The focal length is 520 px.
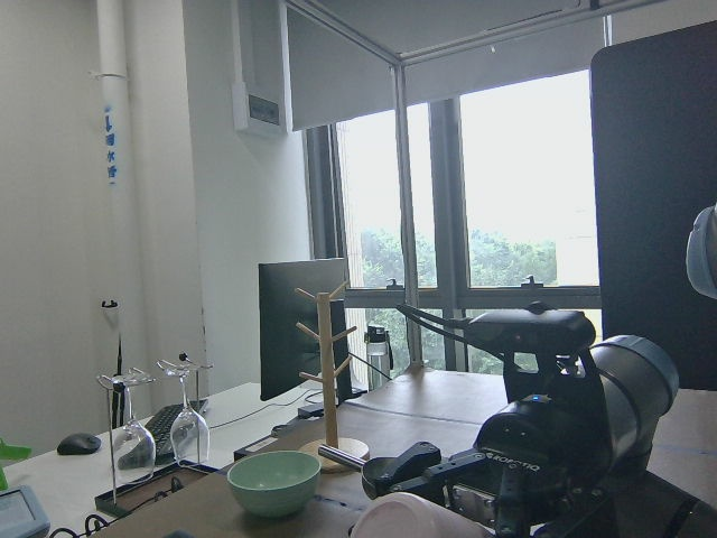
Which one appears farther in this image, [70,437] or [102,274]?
[102,274]

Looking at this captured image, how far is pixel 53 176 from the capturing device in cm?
261.9

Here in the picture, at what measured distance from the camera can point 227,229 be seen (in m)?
2.729

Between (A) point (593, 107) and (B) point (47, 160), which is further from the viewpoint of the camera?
(B) point (47, 160)

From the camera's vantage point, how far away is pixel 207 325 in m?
2.565

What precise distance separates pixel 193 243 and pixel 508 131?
174.5cm

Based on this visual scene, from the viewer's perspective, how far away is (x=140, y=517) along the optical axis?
745 mm

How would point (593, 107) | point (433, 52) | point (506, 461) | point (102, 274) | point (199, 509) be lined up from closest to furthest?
point (506, 461), point (199, 509), point (433, 52), point (593, 107), point (102, 274)

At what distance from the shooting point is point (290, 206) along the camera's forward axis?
3.204m

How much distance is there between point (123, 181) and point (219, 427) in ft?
5.507

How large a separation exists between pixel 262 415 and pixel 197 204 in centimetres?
136.8

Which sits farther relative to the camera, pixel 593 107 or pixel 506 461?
pixel 593 107

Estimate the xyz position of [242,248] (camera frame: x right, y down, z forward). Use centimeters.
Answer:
(-63.0, -12.9, 281.6)

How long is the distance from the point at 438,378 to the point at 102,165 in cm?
215.9

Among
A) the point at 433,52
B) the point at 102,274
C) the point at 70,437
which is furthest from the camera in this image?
the point at 102,274

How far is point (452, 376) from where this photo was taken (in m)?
1.483

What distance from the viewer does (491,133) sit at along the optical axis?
285.0 centimetres

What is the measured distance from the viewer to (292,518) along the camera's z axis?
0.722 m

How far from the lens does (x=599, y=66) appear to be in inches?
91.83

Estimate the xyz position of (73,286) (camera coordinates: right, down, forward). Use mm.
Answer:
(-1476, 74, 2689)

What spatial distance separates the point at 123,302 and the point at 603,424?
2604 mm

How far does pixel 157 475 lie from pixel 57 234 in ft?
6.485

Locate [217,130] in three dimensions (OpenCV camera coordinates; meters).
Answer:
(-0.728, -0.730, 2.690)
